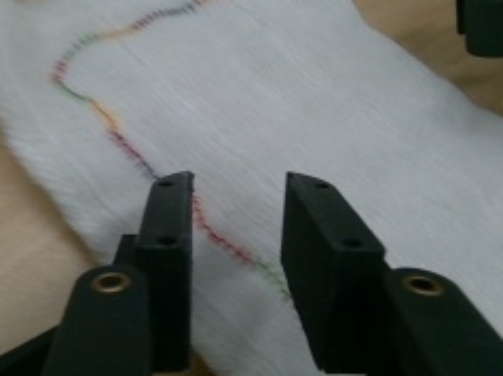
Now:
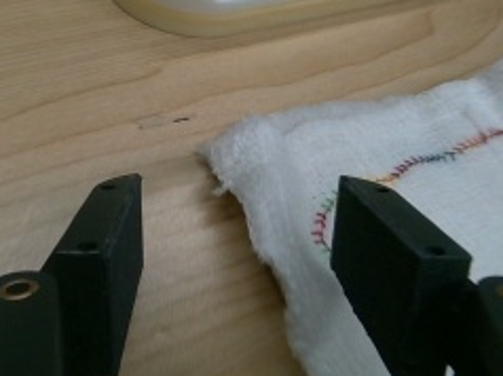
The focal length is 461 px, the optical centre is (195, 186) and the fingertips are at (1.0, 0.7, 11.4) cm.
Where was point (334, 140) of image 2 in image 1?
[78, 6]
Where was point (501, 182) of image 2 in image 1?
[234, 21]
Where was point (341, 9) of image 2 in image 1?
out of view
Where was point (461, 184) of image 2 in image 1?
[197, 28]
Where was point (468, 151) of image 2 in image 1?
[207, 3]
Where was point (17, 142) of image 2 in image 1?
out of view
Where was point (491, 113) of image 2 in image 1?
out of view
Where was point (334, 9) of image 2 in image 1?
out of view
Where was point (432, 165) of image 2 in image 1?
[173, 17]
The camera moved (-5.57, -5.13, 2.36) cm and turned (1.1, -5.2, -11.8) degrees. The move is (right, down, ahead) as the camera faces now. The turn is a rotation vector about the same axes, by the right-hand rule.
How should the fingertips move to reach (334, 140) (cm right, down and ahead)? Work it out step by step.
In image 1: (78, 6)
Lens distortion: small
Without the rotation = (78, 6) rotated by (-1.1, 5.2, 11.8) degrees = (159, 3)
Shift in x = 159 - 334 = -175 px
Pixels from centre = 159 - 195 = -36 px
Depth = (focal length * move right - pixels from centre * move ahead) / shift = (461 * (-5.57) - (-36) * 2.36) / (-175) = (-2567.77 - (-84.96)) / (-175) = -2482.81 / (-175) = 14.2 cm
Right of the camera = (x - centre x) * depth / focal length = (334 - 195) * 14.2 / 461 = 4.3 cm
Down from the camera = (y - centre y) * depth / focal length = (140 - 186) * 14.2 / 461 = -1.4 cm
Offset = (right, down, depth) - fingertips = (4.3, -1.4, 14.2) - (1.0, 0.7, 11.4) = (3.3, -2.1, 2.8) cm
Between the fingers? no
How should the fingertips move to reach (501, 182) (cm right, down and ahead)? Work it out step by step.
In image 1: (234, 21)
Lens distortion: small
Without the rotation = (234, 21) rotated by (-1.1, 5.2, 11.8) degrees = (308, 44)
Shift in x = 308 - 501 = -193 px
Pixels from centre = 308 - 195 = 113 px
Depth = (focal length * move right - pixels from centre * move ahead) / shift = (461 * (-5.57) - 113 * 2.36) / (-193) = (-2567.77 - 266.68) / (-193) = -2834.45 / (-193) = 14.7 cm
Right of the camera = (x - centre x) * depth / focal length = (501 - 195) * 14.7 / 461 = 9.8 cm
Down from the camera = (y - centre y) * depth / focal length = (182 - 186) * 14.7 / 461 = -0.1 cm
Offset = (right, down, depth) - fingertips = (9.8, -0.1, 14.7) - (1.0, 0.7, 11.4) = (8.8, -0.8, 3.3) cm
Between the fingers? no
